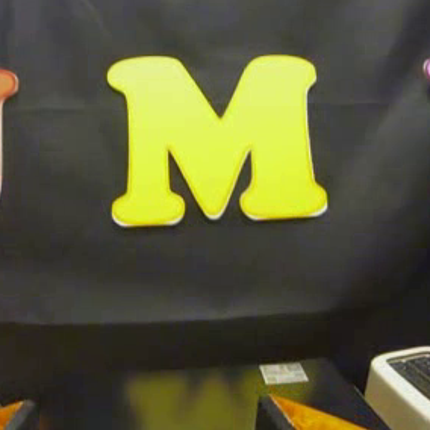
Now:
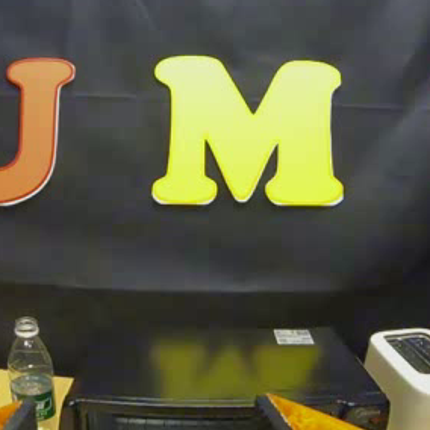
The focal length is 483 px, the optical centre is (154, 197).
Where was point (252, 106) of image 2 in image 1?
[218, 110]
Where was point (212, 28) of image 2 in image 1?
[169, 25]
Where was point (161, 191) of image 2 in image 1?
[122, 211]
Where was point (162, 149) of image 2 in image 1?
[121, 163]
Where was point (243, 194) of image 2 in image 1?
[214, 209]
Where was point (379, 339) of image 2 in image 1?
[381, 364]
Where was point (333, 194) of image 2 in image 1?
[316, 202]
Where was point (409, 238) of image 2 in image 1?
[403, 245]
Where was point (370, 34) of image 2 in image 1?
[344, 23]
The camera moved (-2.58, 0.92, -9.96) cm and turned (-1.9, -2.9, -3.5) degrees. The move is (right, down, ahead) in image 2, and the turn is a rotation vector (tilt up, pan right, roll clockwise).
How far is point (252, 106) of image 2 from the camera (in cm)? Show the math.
Same point in image 1: (218, 110)
Lens distortion: too large to triangulate
Depth by eye ≈ 85.9 cm
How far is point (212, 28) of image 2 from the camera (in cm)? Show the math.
Same point in image 1: (169, 25)
Lens distortion: too large to triangulate
Depth by eye ≈ 85.3 cm
